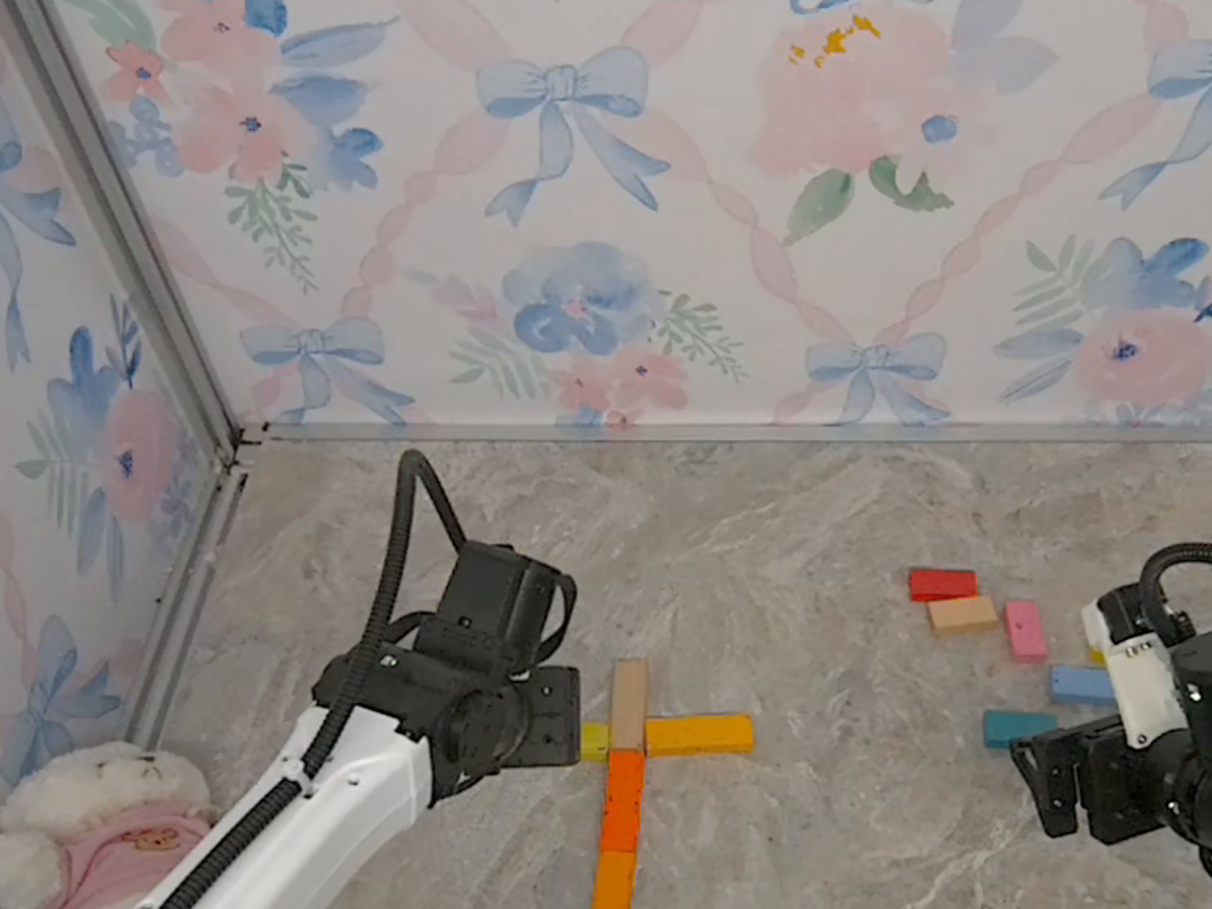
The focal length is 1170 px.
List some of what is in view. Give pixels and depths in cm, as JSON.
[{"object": "amber yellow block", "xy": [662, 738], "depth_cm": 98.9}, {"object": "natural wood block", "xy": [629, 692], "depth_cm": 101.7}, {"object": "red-orange block", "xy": [621, 796], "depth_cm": 96.7}, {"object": "red block", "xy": [926, 584], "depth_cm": 111.3}, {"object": "tan wood block", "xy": [951, 615], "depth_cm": 107.2}]
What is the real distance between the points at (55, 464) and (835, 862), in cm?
71.9
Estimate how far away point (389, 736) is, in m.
0.559
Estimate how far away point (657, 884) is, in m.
0.923
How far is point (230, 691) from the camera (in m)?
1.033
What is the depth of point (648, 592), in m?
1.100
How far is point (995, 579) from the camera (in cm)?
111.1
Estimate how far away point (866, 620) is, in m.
1.082
